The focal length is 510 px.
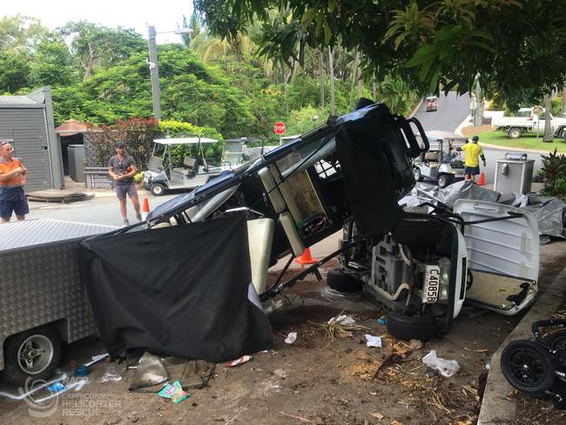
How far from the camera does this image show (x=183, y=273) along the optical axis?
182 inches

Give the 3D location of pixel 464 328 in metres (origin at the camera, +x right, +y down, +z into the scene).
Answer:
(1.89, 1.21, 5.31)

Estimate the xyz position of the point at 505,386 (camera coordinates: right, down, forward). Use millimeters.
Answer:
(1582, 1235, 3633)

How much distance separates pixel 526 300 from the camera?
521 centimetres

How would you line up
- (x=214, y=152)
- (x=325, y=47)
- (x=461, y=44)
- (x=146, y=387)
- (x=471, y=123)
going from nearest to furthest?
(x=461, y=44), (x=146, y=387), (x=325, y=47), (x=214, y=152), (x=471, y=123)

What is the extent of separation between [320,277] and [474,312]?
1.79m

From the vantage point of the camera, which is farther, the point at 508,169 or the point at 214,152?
the point at 214,152

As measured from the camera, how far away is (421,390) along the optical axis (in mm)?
4066

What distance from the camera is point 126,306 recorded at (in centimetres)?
462

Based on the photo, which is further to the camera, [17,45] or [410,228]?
[17,45]

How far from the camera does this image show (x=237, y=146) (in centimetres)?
2100

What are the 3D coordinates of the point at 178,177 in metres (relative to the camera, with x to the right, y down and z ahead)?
(-3.89, -1.31, 18.92)

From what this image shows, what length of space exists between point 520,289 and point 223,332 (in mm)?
3117

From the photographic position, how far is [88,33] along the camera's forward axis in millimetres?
43781

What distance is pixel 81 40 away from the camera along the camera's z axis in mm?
43656

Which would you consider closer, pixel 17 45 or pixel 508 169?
pixel 508 169

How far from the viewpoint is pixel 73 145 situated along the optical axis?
2350 cm

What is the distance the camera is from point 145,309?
15.2ft

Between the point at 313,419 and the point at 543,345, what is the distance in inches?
66.1

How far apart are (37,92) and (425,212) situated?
20172 millimetres

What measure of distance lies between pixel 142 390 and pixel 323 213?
2.44 meters

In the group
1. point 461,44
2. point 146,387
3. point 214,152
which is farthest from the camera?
point 214,152

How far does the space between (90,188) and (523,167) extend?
1653 centimetres
